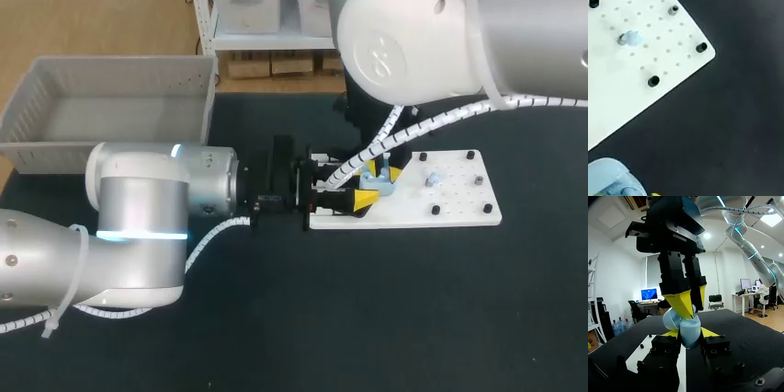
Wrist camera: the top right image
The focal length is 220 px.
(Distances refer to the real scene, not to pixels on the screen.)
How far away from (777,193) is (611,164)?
1.113ft

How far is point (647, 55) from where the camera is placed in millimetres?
247

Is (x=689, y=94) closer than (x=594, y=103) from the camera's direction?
No

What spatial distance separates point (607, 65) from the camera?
0.226 meters

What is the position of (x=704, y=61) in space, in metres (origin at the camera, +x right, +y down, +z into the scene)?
(0.025, -0.047, 0.277)

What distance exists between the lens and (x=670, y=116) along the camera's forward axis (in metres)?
0.257

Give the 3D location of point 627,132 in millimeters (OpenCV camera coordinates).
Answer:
(-66, 39, 233)

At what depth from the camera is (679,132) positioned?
0.854 ft

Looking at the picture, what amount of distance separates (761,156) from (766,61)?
151mm

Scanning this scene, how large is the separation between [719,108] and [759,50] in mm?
126

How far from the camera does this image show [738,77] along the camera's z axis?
12.07 inches

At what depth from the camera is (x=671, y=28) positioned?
10.38 inches

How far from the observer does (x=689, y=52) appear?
0.887ft

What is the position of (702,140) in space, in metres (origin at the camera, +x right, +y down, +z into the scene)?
(0.022, 0.054, 0.273)

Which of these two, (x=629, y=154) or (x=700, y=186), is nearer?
(x=629, y=154)

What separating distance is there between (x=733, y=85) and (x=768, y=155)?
0.128 m

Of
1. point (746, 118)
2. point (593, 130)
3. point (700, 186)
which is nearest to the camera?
point (593, 130)

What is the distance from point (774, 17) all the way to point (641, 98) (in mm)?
297

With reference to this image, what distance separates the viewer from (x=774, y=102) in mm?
335

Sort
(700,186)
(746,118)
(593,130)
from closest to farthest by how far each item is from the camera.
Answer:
1. (593,130)
2. (700,186)
3. (746,118)

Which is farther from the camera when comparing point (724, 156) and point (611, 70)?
point (724, 156)

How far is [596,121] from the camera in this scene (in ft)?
0.708

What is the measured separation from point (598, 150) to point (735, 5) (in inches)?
11.64
